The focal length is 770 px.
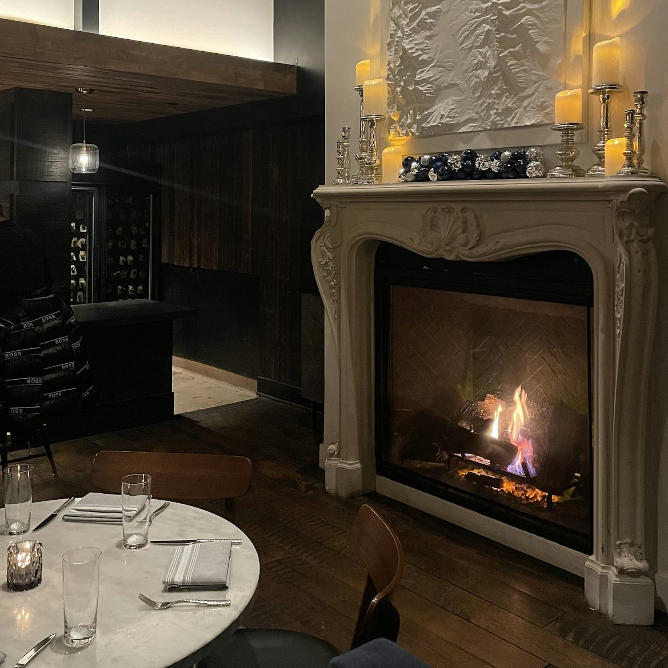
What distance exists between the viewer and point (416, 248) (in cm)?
381

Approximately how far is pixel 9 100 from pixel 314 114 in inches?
87.2

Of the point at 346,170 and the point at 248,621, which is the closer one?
the point at 248,621

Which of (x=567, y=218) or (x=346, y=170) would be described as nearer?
(x=567, y=218)

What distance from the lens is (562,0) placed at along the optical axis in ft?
10.4

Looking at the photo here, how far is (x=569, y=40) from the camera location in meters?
3.16

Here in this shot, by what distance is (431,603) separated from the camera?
3127 mm

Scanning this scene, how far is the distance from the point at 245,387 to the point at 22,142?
279 cm

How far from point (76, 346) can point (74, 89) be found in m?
2.32

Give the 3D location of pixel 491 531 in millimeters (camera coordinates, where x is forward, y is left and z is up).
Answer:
(3732, -761, -950)

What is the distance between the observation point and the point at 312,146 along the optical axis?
5820 mm

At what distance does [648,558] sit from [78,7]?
479cm

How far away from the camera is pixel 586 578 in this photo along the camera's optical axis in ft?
10.3

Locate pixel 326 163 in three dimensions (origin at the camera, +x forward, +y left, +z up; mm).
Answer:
(4461, 42, 984)

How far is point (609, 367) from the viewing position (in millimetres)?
3010

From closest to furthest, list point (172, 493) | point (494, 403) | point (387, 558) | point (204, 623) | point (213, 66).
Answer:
point (204, 623) → point (387, 558) → point (172, 493) → point (494, 403) → point (213, 66)

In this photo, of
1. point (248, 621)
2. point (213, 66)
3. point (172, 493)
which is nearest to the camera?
point (172, 493)

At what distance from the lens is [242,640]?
2029 mm

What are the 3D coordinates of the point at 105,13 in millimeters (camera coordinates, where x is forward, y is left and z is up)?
(5316, 1569, 2201)

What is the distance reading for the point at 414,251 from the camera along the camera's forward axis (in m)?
3.91

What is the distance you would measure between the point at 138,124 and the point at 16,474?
6.86 m

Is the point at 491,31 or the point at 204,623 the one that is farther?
the point at 491,31

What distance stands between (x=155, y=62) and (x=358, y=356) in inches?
92.5
